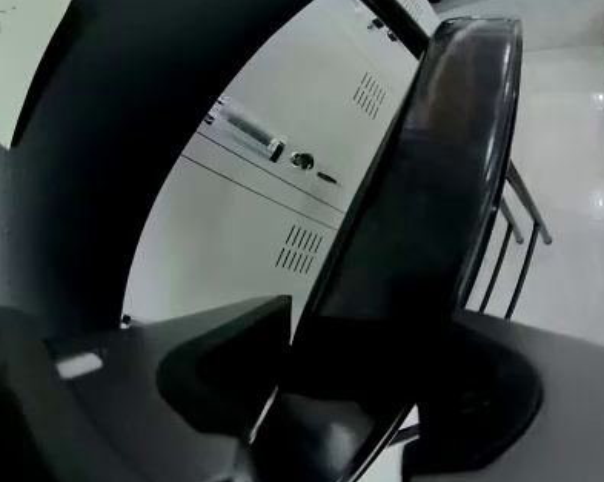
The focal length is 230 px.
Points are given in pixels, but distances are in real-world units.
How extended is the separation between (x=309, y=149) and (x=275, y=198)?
0.08 m

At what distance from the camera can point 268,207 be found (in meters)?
0.31

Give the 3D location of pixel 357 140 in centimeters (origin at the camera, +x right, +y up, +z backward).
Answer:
(8.8, 16.4, -34.5)

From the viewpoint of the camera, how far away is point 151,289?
26.8 centimetres

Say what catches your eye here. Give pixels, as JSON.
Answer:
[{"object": "seat", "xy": [444, 152]}]

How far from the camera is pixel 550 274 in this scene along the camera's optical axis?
400mm

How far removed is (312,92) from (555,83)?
0.96 meters

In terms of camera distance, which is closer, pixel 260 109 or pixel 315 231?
pixel 260 109

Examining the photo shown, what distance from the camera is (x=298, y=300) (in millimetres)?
385

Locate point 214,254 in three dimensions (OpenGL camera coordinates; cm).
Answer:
(-10.9, -1.8, -29.3)

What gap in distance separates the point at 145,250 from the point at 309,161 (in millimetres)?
224

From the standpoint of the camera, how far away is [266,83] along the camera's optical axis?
251 mm

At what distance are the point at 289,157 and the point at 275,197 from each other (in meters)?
0.06

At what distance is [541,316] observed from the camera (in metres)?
0.40

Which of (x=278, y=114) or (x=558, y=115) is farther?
(x=558, y=115)

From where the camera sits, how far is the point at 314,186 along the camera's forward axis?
0.33m

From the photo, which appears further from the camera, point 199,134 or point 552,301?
point 552,301

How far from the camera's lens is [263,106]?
0.26 m
